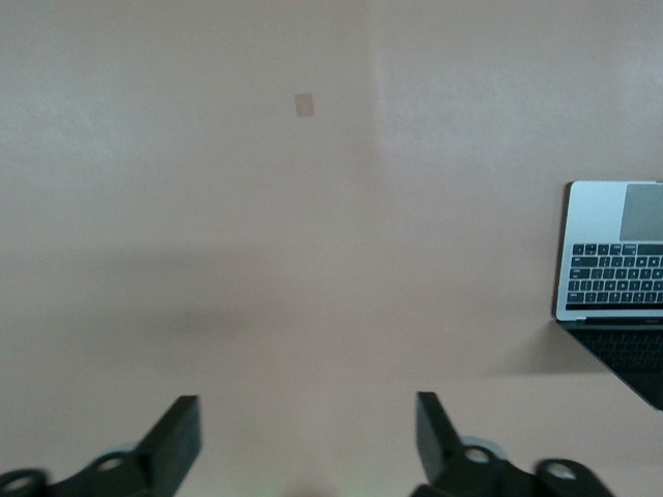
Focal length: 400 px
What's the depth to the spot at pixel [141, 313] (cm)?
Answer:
Looks like 59.3 cm.
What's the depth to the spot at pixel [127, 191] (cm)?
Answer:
Looks like 56.0 cm.
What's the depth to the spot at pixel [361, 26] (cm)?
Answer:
Looks like 53.0 cm.
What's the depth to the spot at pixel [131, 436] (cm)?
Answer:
Looks like 62.9 cm.
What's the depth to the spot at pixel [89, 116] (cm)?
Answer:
Looks like 54.0 cm.
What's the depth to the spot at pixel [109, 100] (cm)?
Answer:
Looks like 53.7 cm.
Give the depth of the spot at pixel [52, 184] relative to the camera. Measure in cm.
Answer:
Estimated at 55.5 cm.
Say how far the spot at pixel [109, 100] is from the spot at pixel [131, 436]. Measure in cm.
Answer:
It's about 50.5 cm.
